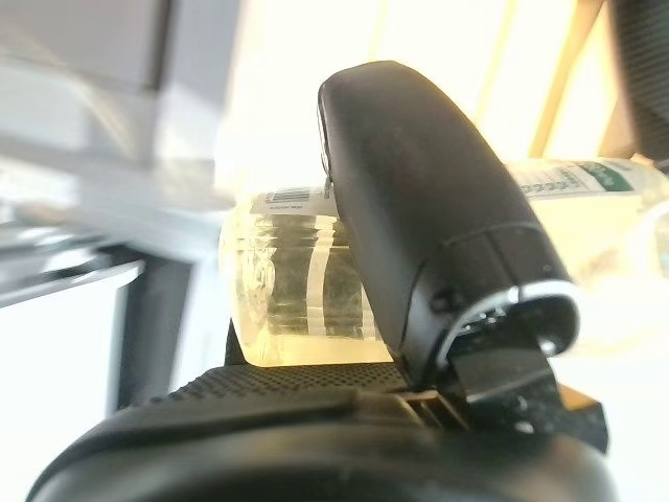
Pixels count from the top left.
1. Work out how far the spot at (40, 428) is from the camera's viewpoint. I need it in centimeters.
Approx. 34.4 centimeters.
